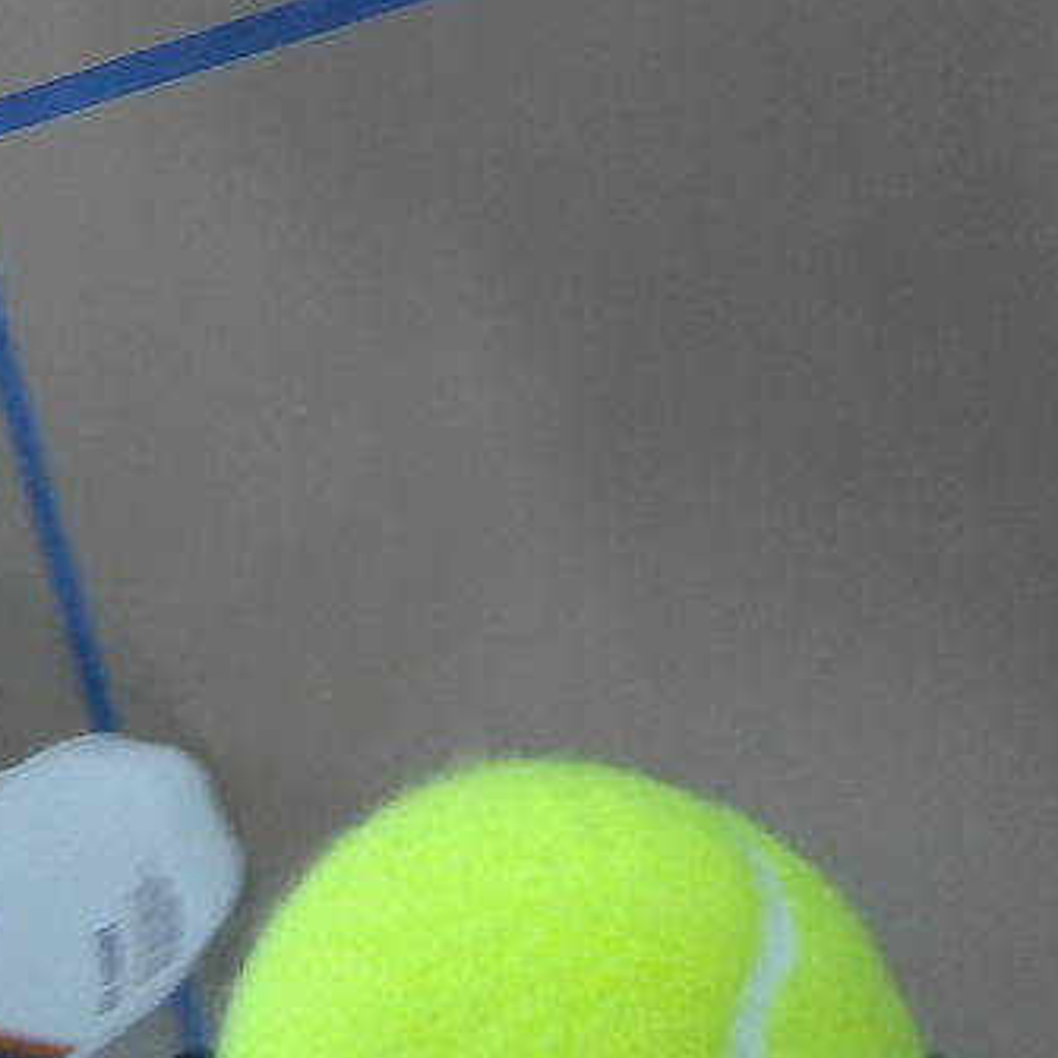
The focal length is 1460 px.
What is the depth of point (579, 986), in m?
0.12
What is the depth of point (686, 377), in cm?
35.8
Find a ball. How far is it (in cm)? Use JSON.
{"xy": [535, 917], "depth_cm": 12.3}
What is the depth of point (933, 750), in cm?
35.3
